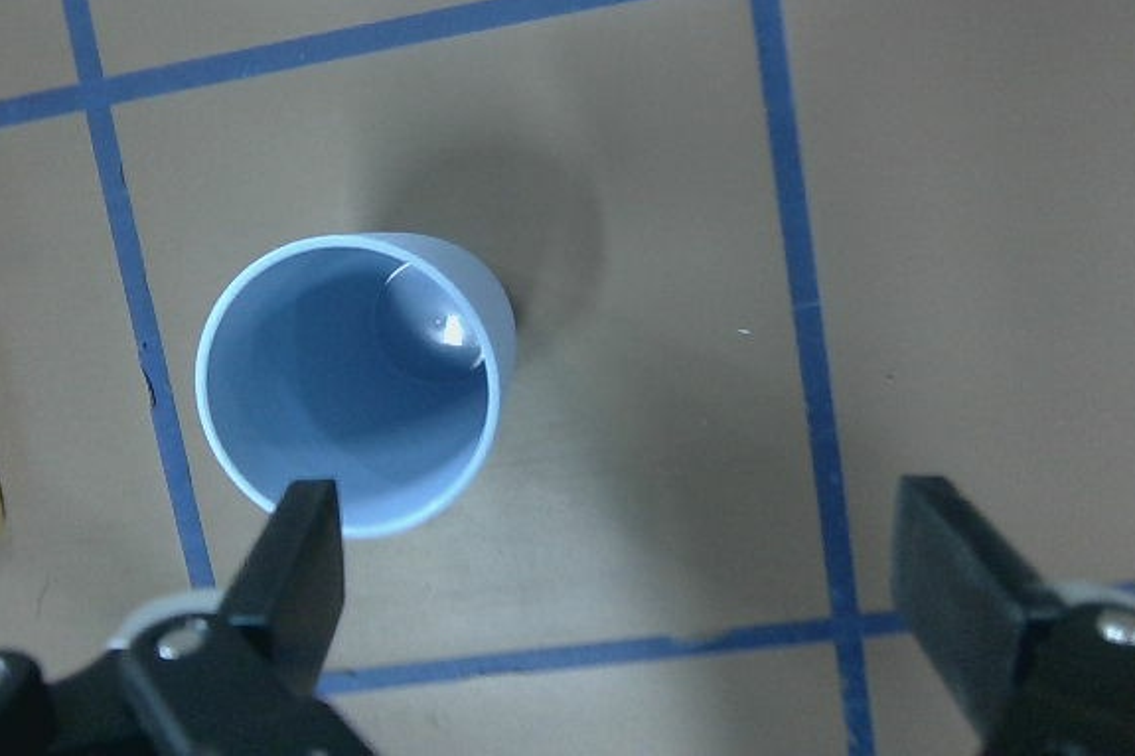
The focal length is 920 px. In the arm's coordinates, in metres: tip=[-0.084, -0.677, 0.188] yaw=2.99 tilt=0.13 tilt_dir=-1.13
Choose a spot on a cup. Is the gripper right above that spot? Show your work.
Cup: at (356, 362)
Going straight down, the gripper lands at: (629, 341)
Error right in the picture ≈ -0.093 m
Error up in the picture ≈ -0.004 m
Picture right, in the arm's axes = (cos(yaw), sin(yaw)) = (cos(2.99), sin(2.99)) = (-0.989, 0.151)
Picture up, in the arm's axes = (-sin(yaw), cos(yaw)) = (-0.151, -0.989)
Move = error right × picture right + error up × picture up = -0.093 × (-0.989, 0.151) + (-0.004) × (-0.151, -0.989) = (0.093, -0.010) m
Goal = tip + move = (-0.084, -0.677) + (0.093, -0.010) = (0.009, -0.687) m
Length of the move = √(0.093² + (-0.010)²) = 0.094 m
Lined up (within 0.02 m)? 0.094 ≥ 0.02, so no
